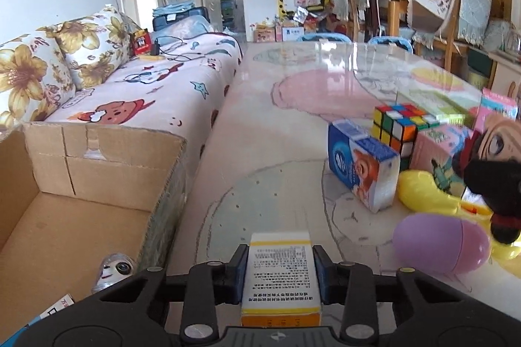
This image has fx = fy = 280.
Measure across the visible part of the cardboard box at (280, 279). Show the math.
Real size ≈ 2.8 cm
Edge pixels: (245, 279), (317, 279)
Apparent size = 317 - 245 = 72 px
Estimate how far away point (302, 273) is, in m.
0.104
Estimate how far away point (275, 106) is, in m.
0.359
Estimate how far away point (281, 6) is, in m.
3.546
